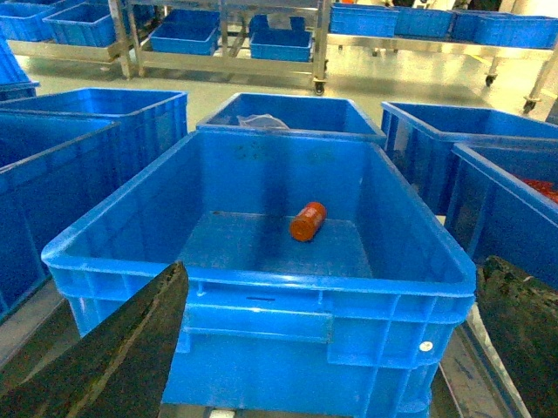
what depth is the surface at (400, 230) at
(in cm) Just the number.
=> 41
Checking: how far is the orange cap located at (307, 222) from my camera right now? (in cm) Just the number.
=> 59
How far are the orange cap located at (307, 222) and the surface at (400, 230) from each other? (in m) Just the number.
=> 0.20
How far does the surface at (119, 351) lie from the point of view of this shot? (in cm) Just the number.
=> 7
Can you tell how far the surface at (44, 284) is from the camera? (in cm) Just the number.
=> 48
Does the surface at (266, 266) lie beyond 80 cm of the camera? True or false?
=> False.
